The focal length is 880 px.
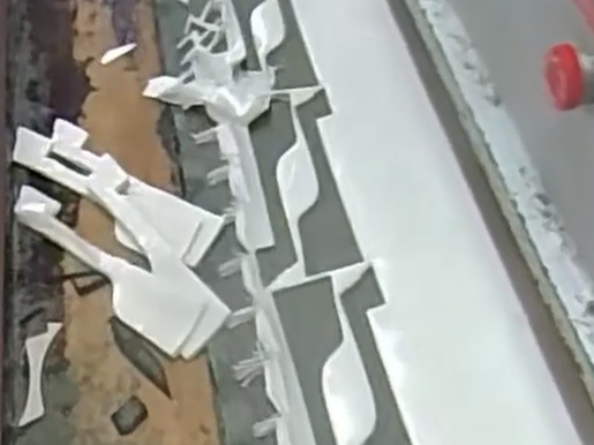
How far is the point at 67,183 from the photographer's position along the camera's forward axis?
0.783m

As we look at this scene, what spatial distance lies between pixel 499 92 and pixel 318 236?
183mm

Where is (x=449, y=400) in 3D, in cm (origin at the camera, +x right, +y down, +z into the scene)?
(10.6, 12.4, 60.3)

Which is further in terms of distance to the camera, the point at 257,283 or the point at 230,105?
the point at 230,105

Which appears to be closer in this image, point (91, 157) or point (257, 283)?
point (257, 283)

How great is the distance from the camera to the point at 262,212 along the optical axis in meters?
0.731

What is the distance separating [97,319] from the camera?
0.687 metres

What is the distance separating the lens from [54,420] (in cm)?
62.7

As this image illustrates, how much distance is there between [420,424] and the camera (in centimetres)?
60.2

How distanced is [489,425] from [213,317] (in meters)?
0.218

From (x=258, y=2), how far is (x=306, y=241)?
35.5 centimetres

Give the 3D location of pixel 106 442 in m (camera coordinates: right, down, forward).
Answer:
(-0.135, 0.156, 0.615)

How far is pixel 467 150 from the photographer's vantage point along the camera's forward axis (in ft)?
2.300

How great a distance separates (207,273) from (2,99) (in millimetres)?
279

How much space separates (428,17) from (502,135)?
0.525 feet

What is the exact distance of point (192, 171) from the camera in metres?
0.799

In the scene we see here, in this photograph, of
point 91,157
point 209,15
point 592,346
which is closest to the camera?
point 592,346

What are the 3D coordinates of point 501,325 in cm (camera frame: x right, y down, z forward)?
(14.3, 7.3, 61.0)

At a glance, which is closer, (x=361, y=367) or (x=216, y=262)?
(x=361, y=367)

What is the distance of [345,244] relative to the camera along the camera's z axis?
27.86 inches

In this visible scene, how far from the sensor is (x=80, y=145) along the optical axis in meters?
0.810

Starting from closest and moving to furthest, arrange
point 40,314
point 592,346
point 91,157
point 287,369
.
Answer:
1. point 592,346
2. point 287,369
3. point 40,314
4. point 91,157

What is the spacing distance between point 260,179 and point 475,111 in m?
0.192
